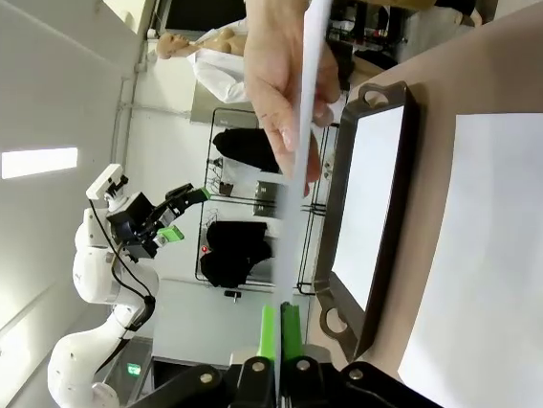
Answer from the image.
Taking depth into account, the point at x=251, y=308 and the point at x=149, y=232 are 4.4 meters apart.
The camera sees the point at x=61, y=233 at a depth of 2.8 meters.
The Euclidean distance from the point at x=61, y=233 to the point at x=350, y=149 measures 3.1 meters.
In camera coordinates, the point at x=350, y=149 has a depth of 0.6 meters.
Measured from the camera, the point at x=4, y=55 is 1.6 meters away.
